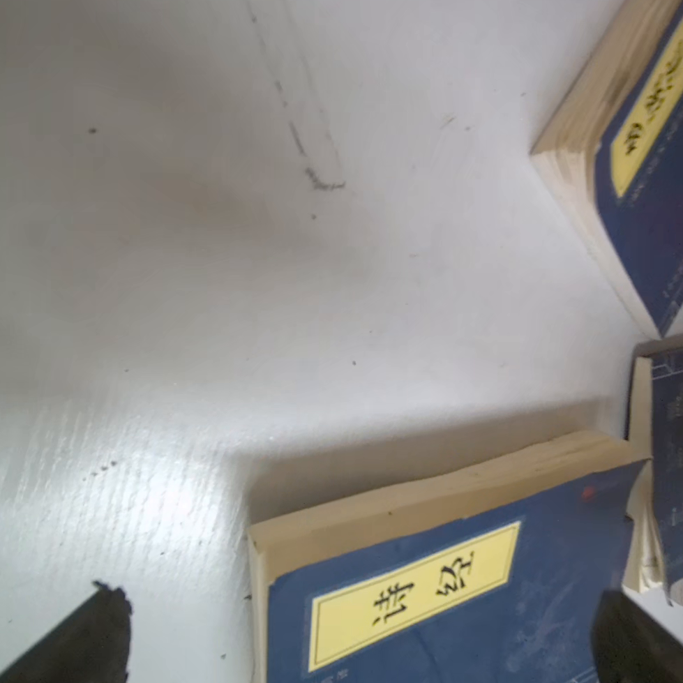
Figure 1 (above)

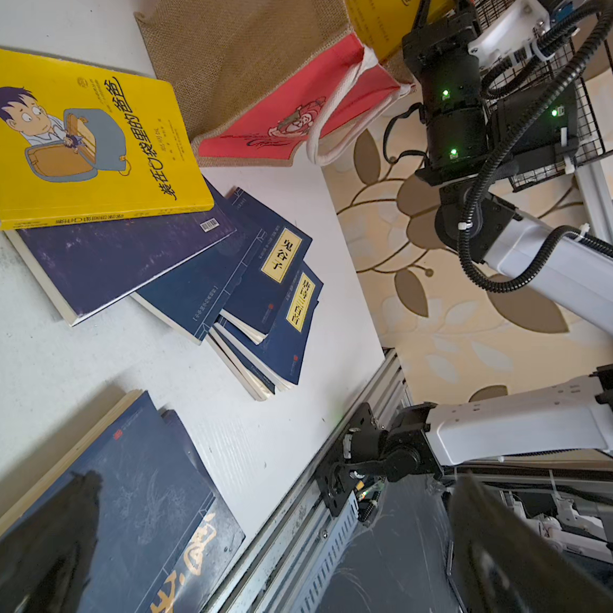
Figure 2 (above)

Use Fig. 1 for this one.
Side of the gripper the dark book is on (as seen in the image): right
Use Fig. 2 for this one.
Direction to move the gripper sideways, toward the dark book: left.
